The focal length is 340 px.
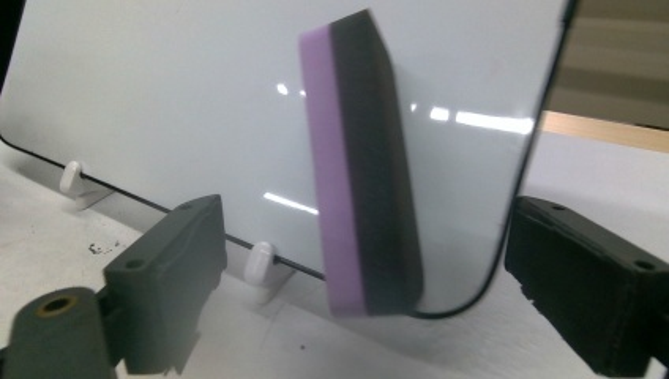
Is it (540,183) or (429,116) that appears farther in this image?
(540,183)

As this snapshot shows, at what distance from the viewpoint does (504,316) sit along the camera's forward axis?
7.03 inches

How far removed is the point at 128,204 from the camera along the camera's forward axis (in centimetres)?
25.6

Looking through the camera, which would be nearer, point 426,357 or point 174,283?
point 174,283

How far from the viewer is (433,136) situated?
0.156 meters

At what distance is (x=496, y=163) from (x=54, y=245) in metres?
0.269

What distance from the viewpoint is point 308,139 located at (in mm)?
178

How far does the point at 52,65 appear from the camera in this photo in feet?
0.873

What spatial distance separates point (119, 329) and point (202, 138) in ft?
0.510

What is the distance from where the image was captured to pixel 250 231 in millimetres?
185

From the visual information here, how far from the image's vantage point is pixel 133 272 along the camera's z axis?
0.061 m

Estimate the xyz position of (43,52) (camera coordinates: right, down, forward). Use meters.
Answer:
(-0.233, -0.109, 0.273)

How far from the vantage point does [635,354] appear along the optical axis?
66 mm

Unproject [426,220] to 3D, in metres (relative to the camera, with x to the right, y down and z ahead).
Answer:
(0.042, 0.014, 0.154)

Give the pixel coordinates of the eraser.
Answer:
(363, 166)

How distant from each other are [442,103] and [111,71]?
0.226 meters

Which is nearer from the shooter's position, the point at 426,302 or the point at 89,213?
the point at 426,302

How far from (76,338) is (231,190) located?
0.464 feet
